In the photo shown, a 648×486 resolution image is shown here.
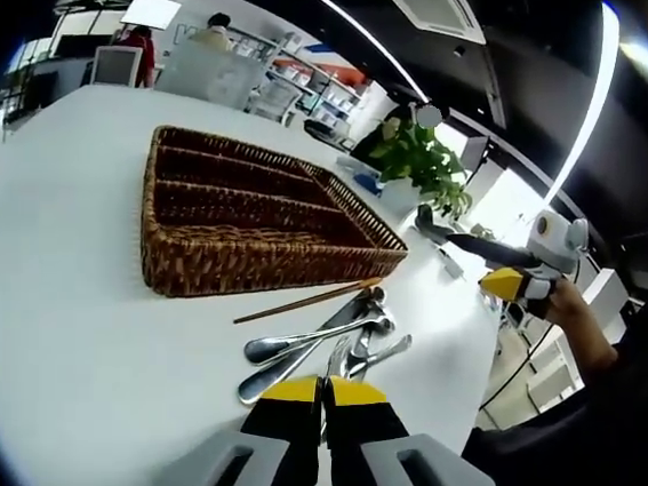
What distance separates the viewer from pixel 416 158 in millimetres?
665

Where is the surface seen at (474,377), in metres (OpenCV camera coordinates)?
(0.232, 0.202, 0.273)

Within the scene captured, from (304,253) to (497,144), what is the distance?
5145 mm

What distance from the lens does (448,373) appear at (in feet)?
0.825

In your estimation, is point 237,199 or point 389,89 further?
point 389,89

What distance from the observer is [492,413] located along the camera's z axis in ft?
4.128

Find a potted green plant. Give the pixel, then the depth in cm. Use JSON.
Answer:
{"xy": [423, 158], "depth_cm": 65.5}

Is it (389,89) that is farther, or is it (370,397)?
(389,89)

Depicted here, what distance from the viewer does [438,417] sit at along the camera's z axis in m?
0.182

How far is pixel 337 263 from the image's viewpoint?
24.9cm

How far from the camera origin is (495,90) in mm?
2321

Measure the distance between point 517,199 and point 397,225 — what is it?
4.513 metres

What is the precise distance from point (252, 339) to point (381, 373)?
0.414 ft

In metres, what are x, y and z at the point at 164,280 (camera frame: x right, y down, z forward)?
(-0.111, 0.024, 0.139)

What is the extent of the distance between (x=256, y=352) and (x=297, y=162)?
343 mm

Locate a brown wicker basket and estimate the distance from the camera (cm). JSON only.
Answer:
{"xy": [188, 271], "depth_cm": 14.4}

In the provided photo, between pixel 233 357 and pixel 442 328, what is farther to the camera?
pixel 442 328

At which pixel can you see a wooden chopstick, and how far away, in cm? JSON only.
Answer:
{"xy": [306, 302], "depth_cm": 22.8}

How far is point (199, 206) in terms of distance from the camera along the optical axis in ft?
0.678

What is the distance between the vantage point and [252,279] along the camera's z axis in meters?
0.190
